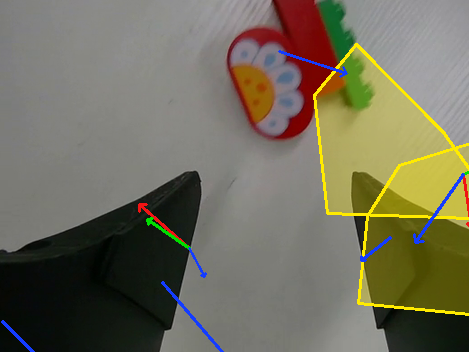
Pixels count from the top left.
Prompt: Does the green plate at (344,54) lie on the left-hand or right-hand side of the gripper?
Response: right

